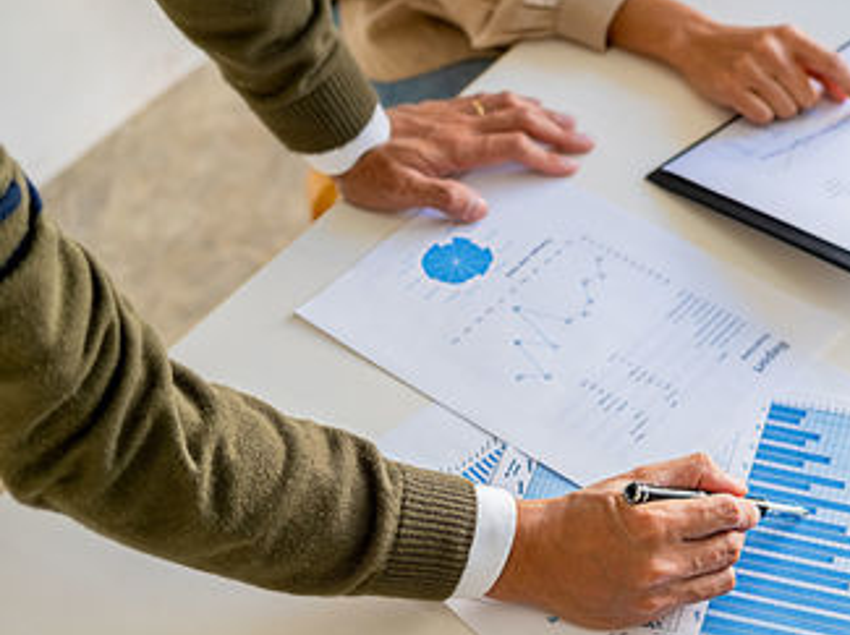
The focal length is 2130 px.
(1) i need the depth for the black pen
Round it.
Solution: 1.4 metres
(2) How far back is the spot at pixel (584,171) relative to the spot at pixel (111,518), as seen by the camera? Round it.
Solution: 0.4 metres
(3) Taking depth into account, what's the distance between the spot at pixel (749,92) and the black pen at (665,492)? Round it.
Solution: 0.4 metres
(4) Please determine how far apart the spot at pixel (584,171) and the spot at pixel (111,518) are. Round it.
Solution: 0.5 metres
(5) What's the camera's distance to the spot at pixel (749,92)? Round it.
Solution: 1.6 metres
